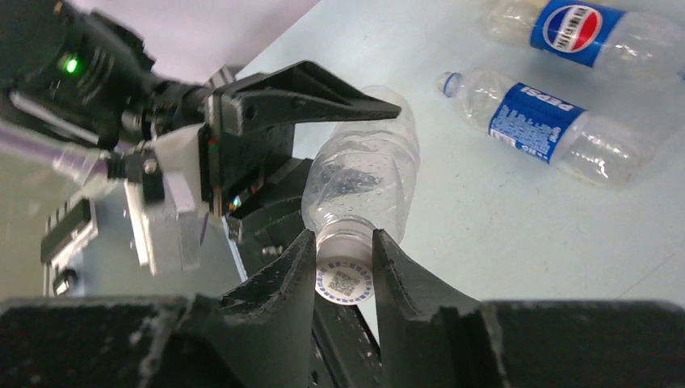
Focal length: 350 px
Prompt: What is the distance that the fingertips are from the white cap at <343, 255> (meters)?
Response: 0.016 m

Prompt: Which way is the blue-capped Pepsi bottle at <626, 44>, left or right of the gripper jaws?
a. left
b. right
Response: b

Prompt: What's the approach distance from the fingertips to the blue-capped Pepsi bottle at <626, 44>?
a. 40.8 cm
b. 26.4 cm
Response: b

